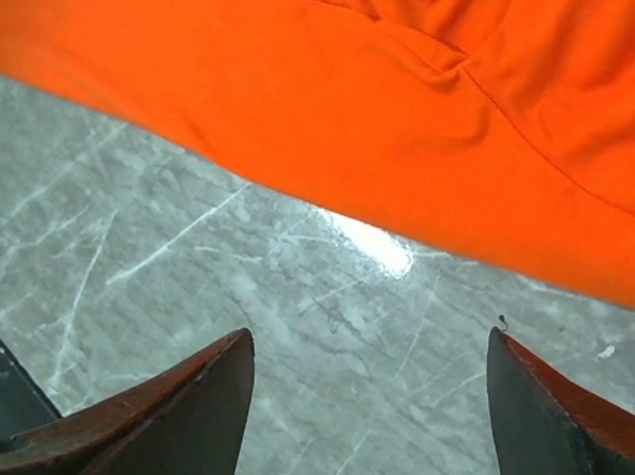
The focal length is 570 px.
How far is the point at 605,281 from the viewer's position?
0.224 meters

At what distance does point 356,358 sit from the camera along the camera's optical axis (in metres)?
0.293

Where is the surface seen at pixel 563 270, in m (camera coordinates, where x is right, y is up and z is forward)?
(0.104, -0.014, 0.232)

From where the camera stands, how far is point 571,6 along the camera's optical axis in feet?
0.726

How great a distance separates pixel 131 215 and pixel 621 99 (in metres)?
0.279

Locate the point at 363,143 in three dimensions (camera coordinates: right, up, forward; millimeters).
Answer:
(22, 45, 274)

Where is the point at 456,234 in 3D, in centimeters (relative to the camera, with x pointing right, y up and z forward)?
(6.3, 0.1, 25.4)

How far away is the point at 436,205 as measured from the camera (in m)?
0.255

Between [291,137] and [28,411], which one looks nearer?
[291,137]

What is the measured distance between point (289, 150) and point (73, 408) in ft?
0.799

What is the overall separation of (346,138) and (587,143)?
0.111 metres

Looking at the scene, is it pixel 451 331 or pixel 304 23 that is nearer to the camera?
pixel 451 331

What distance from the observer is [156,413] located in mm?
93

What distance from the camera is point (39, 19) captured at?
15.36 inches

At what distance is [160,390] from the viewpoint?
0.342 feet

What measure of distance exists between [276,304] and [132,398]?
0.215 meters

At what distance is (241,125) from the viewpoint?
31.6cm

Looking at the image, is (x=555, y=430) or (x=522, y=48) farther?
(x=522, y=48)

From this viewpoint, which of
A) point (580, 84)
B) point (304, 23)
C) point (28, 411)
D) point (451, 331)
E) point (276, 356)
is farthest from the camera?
point (28, 411)

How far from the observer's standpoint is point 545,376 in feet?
0.341

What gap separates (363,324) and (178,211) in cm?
13.3

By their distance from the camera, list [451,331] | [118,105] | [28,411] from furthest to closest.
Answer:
1. [28,411]
2. [118,105]
3. [451,331]

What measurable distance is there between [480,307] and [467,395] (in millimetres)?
44
